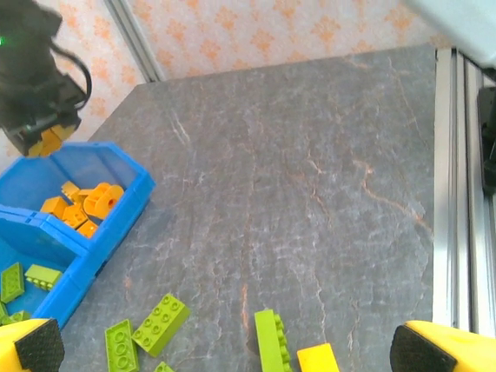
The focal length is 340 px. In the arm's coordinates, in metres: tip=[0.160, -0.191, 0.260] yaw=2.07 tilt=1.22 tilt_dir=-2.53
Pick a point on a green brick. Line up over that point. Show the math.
Green brick: pixel (123, 365)
Where the gripper would land: below the image
Offset right in the image: about -0.199 m
Offset up in the image: about 0.091 m
Image right, in the arm's axes = (cos(yaw), sin(yaw)) = (cos(2.07), sin(2.07)) = (-0.479, 0.878)
Image up, in the arm's axes = (-sin(yaw), cos(yaw)) = (-0.878, -0.479)
Move = offset right * image right + offset up * image up = -0.199 * (-0.479, 0.878) + 0.091 * (-0.878, -0.479) = (0.015, -0.218) m
Goal = tip + move = (0.160, -0.191) + (0.015, -0.218) = (0.175, -0.409) m
Length of the move = sqrt(0.015^2 + (-0.218)^2) = 0.219 m
Lined up before moving (within 0.02 m)? 0.219 >= 0.02, so no
